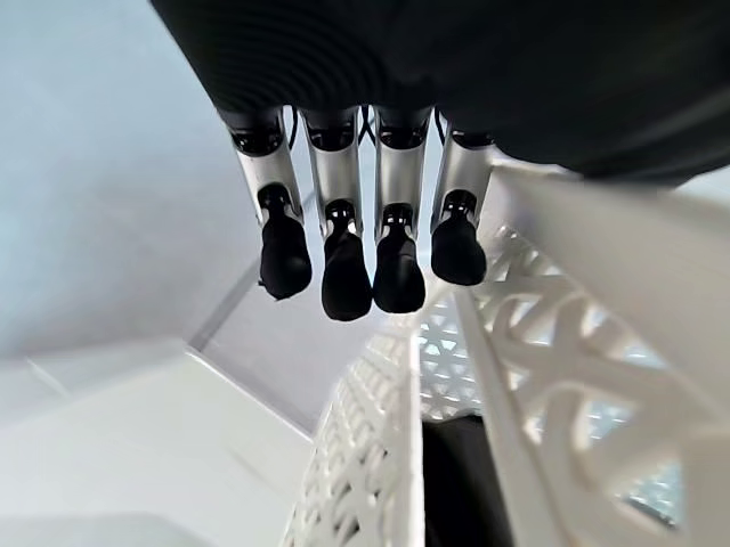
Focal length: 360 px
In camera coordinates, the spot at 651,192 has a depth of 6 centimetres.
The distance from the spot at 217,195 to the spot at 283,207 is 46 centimetres.
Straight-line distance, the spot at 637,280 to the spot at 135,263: 56 centimetres.
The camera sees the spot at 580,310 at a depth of 7 centimetres.
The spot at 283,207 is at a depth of 12 centimetres.
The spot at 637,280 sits 6 centimetres from the camera.
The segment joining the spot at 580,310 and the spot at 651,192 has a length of 2 centimetres.
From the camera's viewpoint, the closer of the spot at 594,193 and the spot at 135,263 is the spot at 594,193.
